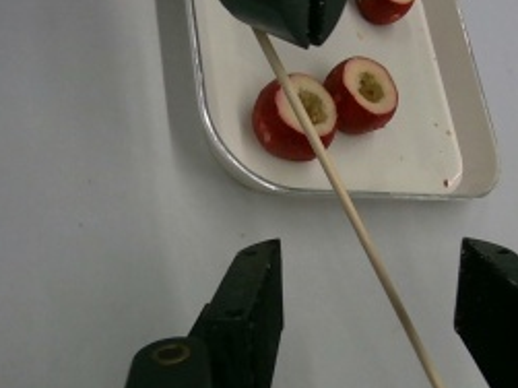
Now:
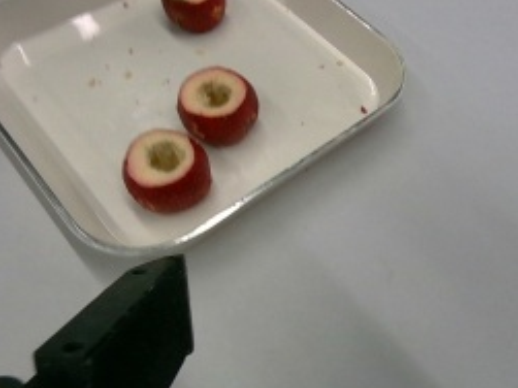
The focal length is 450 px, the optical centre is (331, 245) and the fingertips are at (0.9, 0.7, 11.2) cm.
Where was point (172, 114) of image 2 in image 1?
[323, 73]
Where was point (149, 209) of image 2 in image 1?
[259, 137]
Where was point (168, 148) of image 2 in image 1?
[316, 103]
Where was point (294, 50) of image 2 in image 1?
[424, 94]
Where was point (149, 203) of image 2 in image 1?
[267, 133]
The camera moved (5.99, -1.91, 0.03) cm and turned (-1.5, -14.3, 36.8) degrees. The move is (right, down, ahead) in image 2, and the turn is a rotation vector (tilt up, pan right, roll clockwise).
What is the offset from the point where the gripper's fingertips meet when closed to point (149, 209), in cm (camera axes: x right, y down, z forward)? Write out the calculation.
Same point in image 1: (259, 137)
Lens distortion: small
Corrected for the turn = (259, 137) rotated by (1.5, 14.3, -36.8) degrees = (311, 157)
Parallax in x = 311 − 149 = 162 px
Pixels from centre = 311 − 331 = -20 px
Depth = (focal length × move right − pixels from centre × move ahead) ÷ parallax = (450 × 5.99 − (-20) × 0.03) ÷ 162 = (2695.5 − (-0.6)) ÷ 162 = 2696.1 ÷ 162 = 16.6 cm
Right of the camera = (x − centre x) × depth ÷ focal length = (149 − 331) × 16.6 ÷ 450 = -6.7 cm
Down from the camera = (y − centre y) × depth ÷ focal length = (209 − 245) × 16.6 ÷ 450 = -1.3 cm
From the fingertips = (right, down, depth) − fingertips = (-6.7, -1.3, 16.6) − (0.9, 0.7, 11.2) = (-7.6, -2.0, 5.4) cm
Between the fingers? no
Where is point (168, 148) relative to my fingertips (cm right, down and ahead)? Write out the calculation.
Same point in image 1: (316, 103)
Lens distortion: small
Corrected for the turn = (316, 103) rotated by (1.5, 14.3, -36.8) degrees = (335, 94)
Parallax in x = 335 − 168 = 167 px
Pixels from centre = 335 − 331 = 4 px
Depth = (focal length × move right − pixels from centre × move ahead) ÷ parallax = (450 × 5.99 − 4 × 0.03) ÷ 167 = (2695.5 − 0.12) ÷ 167 = 2695.38 ÷ 167 = 16.1 cm
Right of the camera = (x − centre x) × depth ÷ focal length = (168 − 331) × 16.1 ÷ 450 = -5.8 cm
Down from the camera = (y − centre y) × depth ÷ focal length = (148 − 245) × 16.1 ÷ 450 = -3.5 cm
From the fingertips = (right, down, depth) − fingertips = (-5.8, -3.5, 16.1) − (0.9, 0.7, 11.2) = (-6.7, -4.2, 4.9) cm
Between the fingers? no
